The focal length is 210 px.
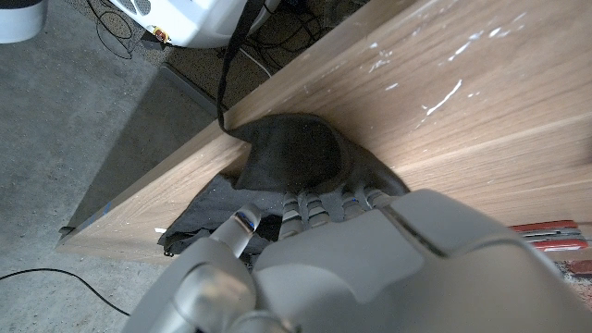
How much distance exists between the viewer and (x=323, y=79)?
0.338ft

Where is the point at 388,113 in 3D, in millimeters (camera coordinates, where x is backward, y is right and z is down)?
(-120, 56, -31)

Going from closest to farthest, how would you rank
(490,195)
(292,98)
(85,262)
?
(292,98)
(490,195)
(85,262)

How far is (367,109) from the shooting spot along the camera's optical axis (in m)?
0.119

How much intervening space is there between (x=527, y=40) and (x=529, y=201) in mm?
211

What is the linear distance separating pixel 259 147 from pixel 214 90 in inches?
50.50

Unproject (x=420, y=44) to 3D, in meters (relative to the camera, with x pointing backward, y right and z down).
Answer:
(-0.088, 0.055, -0.050)

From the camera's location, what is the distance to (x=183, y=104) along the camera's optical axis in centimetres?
119.0

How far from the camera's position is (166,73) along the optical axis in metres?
1.138

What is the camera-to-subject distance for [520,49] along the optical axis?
0.288 feet

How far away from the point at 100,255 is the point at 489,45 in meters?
1.096

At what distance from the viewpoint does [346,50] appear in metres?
0.093

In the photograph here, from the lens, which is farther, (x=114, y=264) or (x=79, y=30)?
(x=79, y=30)

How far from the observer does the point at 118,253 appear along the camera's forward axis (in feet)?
2.280

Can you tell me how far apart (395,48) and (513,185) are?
0.195 meters

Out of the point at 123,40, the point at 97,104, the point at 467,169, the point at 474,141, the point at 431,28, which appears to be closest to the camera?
the point at 431,28

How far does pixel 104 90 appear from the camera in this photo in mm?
920

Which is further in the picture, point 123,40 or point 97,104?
point 123,40

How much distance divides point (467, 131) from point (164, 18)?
0.722 meters

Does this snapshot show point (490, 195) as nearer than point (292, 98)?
No

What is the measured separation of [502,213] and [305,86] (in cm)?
29.3

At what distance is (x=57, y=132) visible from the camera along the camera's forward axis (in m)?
0.777

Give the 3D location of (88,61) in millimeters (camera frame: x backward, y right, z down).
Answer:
(-902, -891, -444)
